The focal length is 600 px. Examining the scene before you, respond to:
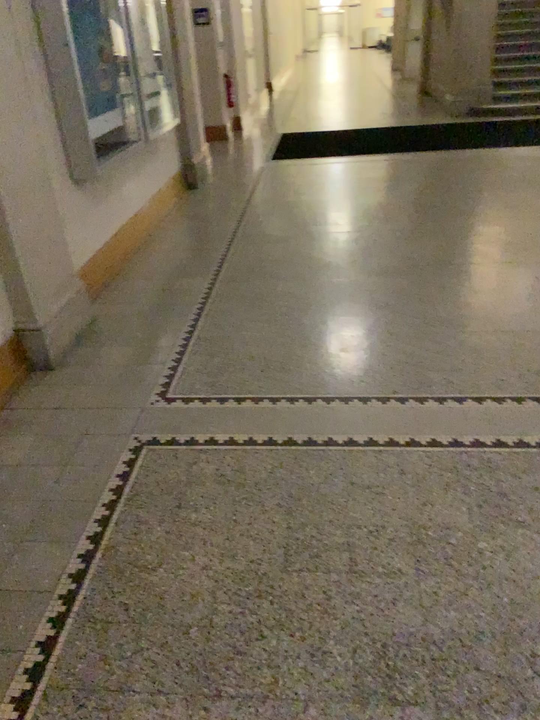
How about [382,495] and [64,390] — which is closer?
[382,495]

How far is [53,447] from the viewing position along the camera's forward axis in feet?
8.09

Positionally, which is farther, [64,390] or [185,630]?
[64,390]

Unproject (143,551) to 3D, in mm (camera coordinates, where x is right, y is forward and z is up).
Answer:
(-407, 1936, -647)

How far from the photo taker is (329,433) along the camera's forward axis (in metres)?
2.44

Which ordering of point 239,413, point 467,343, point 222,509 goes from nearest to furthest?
1. point 222,509
2. point 239,413
3. point 467,343

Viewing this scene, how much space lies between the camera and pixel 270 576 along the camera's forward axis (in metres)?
1.82

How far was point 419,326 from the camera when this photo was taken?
128 inches

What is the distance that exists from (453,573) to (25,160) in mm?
2650

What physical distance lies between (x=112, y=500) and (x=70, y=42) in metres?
2.89

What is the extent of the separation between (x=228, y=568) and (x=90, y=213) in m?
3.02

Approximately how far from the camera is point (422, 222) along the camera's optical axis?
477 centimetres

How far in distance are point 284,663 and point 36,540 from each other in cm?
96

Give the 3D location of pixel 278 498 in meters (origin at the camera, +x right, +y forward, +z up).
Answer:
(0.03, 2.13, -0.52)

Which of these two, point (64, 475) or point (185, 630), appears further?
point (64, 475)

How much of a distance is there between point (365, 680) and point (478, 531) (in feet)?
2.14

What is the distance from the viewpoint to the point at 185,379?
9.47ft

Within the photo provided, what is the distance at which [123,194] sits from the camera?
469 centimetres

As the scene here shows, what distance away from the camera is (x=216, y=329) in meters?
3.36

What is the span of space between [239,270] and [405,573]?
272 centimetres

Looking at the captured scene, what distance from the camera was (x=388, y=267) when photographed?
4.02 m

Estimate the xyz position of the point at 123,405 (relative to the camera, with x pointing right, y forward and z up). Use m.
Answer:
(-0.66, 2.72, -0.24)

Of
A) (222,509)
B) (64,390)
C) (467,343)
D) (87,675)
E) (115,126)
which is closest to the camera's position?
(87,675)
